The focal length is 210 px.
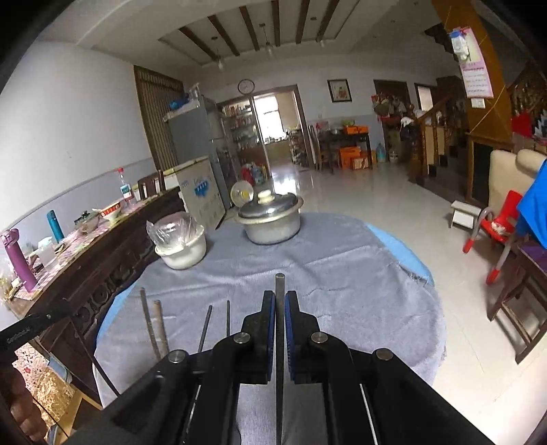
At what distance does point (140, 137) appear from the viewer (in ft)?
6.33

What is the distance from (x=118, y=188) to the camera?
1.60 m

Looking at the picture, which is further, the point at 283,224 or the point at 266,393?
the point at 283,224

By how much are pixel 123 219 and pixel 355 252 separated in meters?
0.79

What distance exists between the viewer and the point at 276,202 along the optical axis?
615mm

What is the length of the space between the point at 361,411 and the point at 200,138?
3227 millimetres

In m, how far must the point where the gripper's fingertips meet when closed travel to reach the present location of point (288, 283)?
0.34

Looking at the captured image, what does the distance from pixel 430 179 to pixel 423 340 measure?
9.579 ft

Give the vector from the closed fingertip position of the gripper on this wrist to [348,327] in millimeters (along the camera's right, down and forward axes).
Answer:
(121, 111, 196)

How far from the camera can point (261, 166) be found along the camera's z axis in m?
4.49

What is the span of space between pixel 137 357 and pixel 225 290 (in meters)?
0.27

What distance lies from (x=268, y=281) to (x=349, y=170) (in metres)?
3.92

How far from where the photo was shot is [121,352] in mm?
339

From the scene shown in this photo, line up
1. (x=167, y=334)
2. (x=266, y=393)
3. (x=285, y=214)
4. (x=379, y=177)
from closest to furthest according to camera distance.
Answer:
(x=266, y=393) < (x=167, y=334) < (x=285, y=214) < (x=379, y=177)

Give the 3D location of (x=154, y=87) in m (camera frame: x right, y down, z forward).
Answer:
(-1.842, -2.304, 2.102)

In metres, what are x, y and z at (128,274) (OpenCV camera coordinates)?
(-0.535, 0.119, 0.614)

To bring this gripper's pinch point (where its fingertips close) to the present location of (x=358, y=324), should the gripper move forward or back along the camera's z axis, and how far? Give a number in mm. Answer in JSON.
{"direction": "forward", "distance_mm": 196}

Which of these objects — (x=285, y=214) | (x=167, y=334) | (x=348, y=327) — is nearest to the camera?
(x=348, y=327)

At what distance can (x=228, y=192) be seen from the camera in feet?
10.04

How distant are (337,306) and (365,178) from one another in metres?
3.34

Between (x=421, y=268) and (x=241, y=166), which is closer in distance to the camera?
(x=421, y=268)

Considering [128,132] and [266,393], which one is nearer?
[266,393]

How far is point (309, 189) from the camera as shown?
3.18 m

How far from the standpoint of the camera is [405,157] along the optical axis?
3738mm

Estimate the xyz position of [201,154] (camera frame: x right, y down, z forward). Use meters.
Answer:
(-1.116, -1.277, 2.754)

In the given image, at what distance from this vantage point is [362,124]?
3947mm

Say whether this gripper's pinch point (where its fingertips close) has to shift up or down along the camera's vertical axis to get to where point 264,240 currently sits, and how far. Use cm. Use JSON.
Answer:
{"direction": "up", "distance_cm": 4.0}
